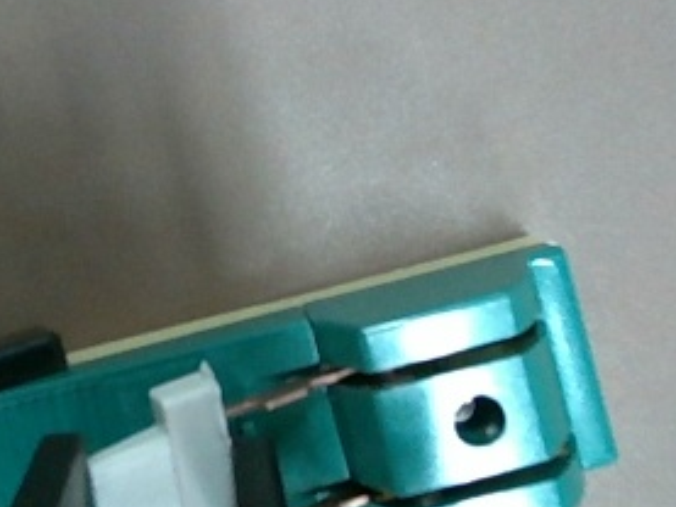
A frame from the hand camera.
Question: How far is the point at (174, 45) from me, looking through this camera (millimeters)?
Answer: Estimated at 200 millimeters.

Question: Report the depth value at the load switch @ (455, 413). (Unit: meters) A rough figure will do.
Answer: Looks like 0.17 meters.

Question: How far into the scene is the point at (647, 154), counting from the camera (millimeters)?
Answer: The depth is 215 millimeters.

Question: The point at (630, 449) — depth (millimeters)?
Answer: Close to 221 millimeters.

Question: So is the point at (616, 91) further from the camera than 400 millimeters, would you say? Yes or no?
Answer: No.

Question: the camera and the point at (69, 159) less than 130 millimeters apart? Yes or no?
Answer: No.

